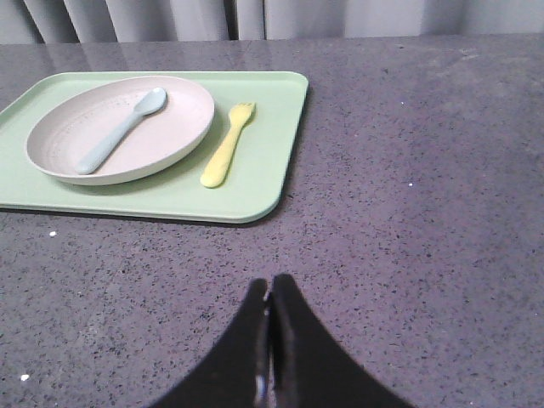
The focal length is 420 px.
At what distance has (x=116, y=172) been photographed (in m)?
0.38

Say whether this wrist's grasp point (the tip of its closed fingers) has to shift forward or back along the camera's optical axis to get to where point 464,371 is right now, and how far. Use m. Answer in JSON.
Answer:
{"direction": "forward", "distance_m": 0.130}

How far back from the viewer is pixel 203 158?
0.43 metres

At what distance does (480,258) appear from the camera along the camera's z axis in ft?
1.00

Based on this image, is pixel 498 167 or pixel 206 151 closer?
pixel 498 167

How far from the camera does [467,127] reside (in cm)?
42.5

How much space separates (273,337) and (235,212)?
0.28m

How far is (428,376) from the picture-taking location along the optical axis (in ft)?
0.81

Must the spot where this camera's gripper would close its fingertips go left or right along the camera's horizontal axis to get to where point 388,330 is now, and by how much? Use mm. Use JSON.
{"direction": "right", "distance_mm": 74}

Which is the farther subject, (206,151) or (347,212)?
(206,151)

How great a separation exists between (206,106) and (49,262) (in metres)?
0.23

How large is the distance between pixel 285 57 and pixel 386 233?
0.36m

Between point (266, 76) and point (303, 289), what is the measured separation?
12.88 inches

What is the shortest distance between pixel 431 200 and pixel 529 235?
7.4cm

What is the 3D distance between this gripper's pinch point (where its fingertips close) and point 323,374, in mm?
48

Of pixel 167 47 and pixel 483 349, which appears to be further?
pixel 167 47

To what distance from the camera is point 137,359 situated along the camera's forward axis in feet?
0.90

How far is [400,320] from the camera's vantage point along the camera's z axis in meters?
0.27

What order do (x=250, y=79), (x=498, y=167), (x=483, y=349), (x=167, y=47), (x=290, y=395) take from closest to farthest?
(x=290, y=395)
(x=483, y=349)
(x=498, y=167)
(x=250, y=79)
(x=167, y=47)

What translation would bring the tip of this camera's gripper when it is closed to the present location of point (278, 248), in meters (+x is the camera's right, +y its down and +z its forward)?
(0.004, 0.011, 0.214)

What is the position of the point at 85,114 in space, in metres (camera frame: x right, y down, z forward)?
(-0.219, -0.095, 0.503)

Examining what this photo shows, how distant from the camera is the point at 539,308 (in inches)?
10.67

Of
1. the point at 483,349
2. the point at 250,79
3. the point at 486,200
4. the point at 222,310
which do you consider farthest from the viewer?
the point at 250,79

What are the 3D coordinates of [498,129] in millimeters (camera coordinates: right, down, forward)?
(227, -64, 418)

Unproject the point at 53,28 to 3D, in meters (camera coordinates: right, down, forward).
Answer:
(-0.375, -0.289, 0.736)

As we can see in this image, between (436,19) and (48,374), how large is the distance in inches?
24.36

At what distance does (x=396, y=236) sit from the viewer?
0.33m
